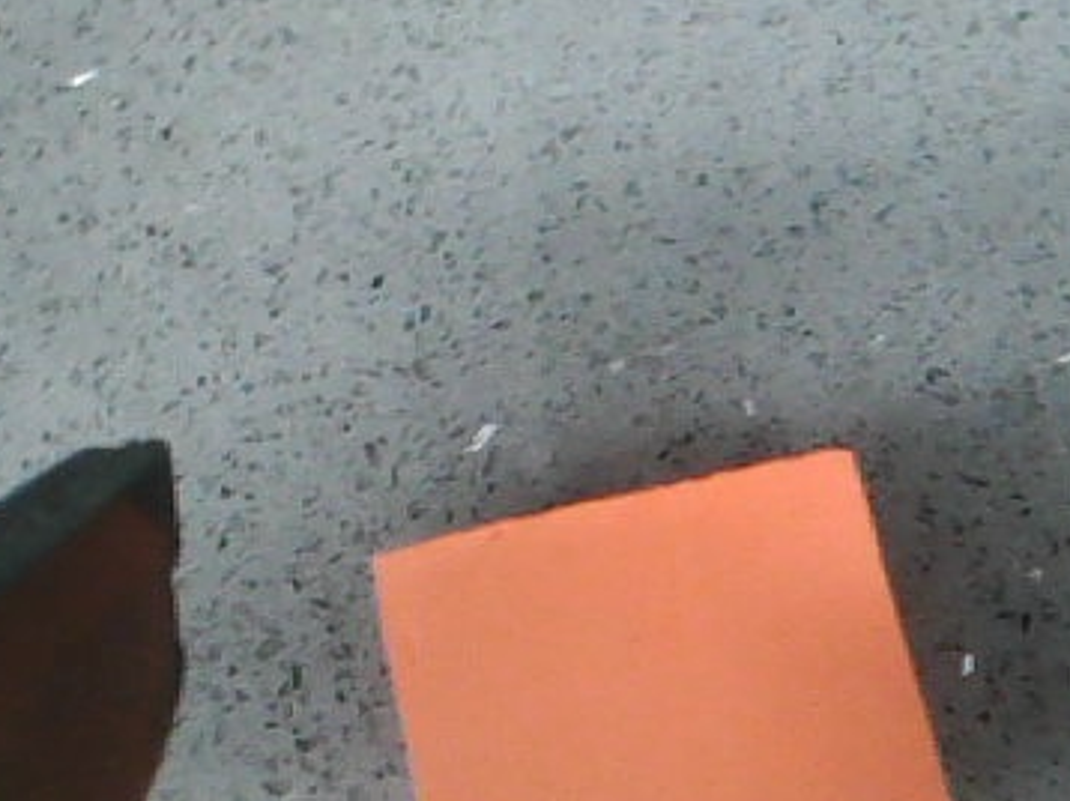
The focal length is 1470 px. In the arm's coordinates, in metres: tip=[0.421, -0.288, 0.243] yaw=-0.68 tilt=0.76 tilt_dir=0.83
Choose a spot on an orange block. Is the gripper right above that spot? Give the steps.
Orange block: at (679, 766)
Going straight down, the gripper lands at: (629, 681)
Gap right in the picture ≈ 0.006 m
Gap up in the picture ≈ -0.009 m
Picture right, in the arm's axes = (cos(yaw), sin(yaw)) = (cos(-0.68), sin(-0.68)) = (0.778, -0.629)
Picture up, in the arm's axes = (-sin(yaw), cos(yaw)) = (0.629, 0.778)
Move = gap right × picture right + gap up × picture up = 0.006 × (0.778, -0.629) + (-0.009) × (0.629, 0.778) = (-0.001, -0.011) m
Goal = tip + move = (0.421, -0.288) + (-0.001, -0.011) = (0.420, -0.299) m
Distance to move = √((-0.001)² + (-0.011)²) = 0.011 m
Lined up (within 0.02 m)? 0.011 < 0.02, so yes
